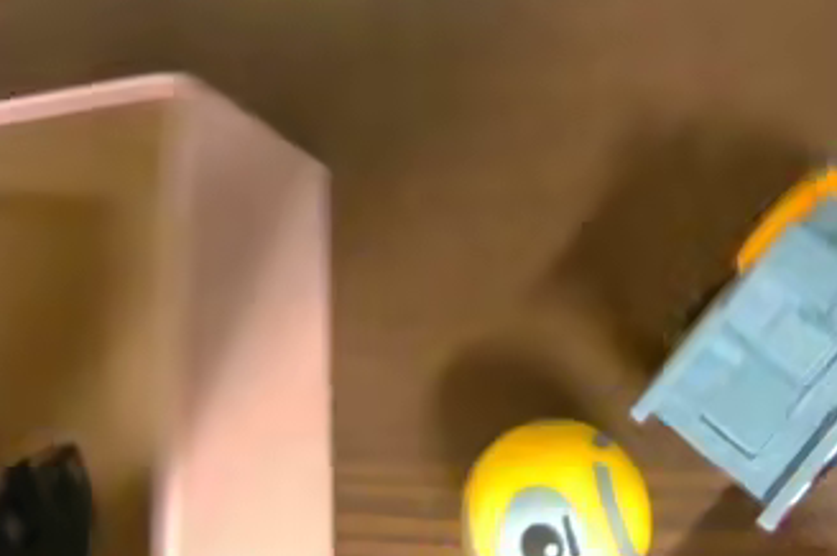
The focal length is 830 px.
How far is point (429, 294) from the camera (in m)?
0.32
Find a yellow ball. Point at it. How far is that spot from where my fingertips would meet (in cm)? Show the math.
Where the fingertips would meet: at (491, 492), depth ≈ 9.5 cm
Yellow ball: at (555, 506), depth ≈ 23.1 cm
Ahead = object depth - fingertip depth = 23.1 - 9.5 = 13.6 cm
Right of the fingertips ≈ 1.8 cm
Down from the fingertips ≈ 5.4 cm
Distance = √(ahead² + right² + down²) = √(13.6² + 1.8² + 5.4²) = 14.7 cm
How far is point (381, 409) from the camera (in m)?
0.31
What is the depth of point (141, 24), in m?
0.39
